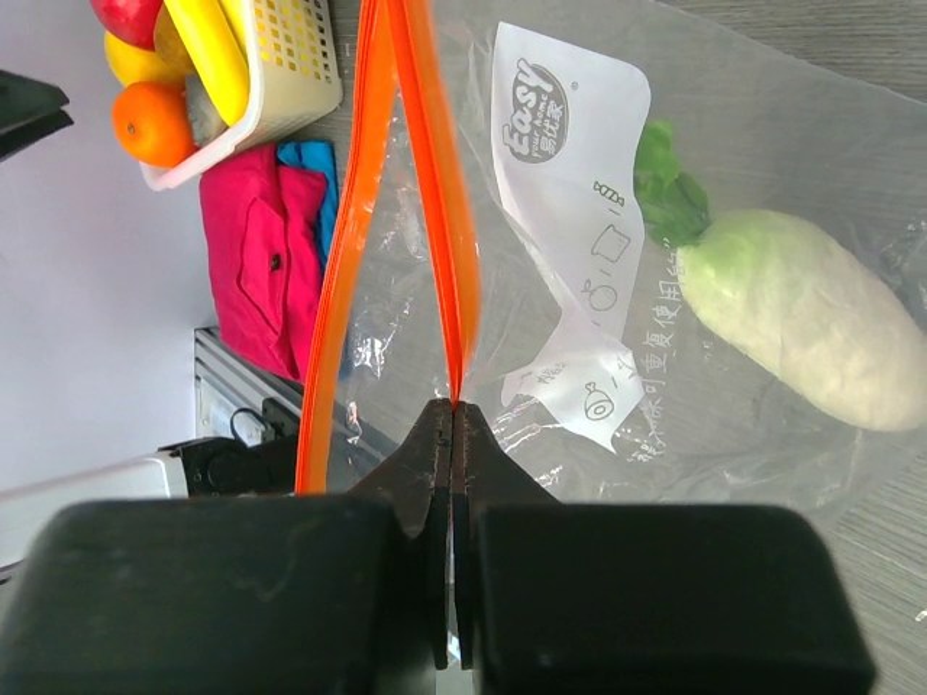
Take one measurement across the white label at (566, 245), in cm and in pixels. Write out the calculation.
True span ~ 24.3 cm
Edge pixels: (562, 423), (572, 47)
Span in pixels = sqrt((572 - 562)**2 + (423 - 47)**2) = 376 px
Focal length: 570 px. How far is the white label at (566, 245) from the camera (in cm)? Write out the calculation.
Depth = focal length * true span / span in pixels = 570 * 24.3 / 376 = 36.8 cm
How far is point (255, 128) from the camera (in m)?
0.437
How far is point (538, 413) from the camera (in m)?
0.411
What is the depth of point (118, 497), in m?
0.474
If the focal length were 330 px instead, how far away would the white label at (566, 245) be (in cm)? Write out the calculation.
Depth = focal length * true span / span in pixels = 330 * 24.3 / 376 = 21.3 cm
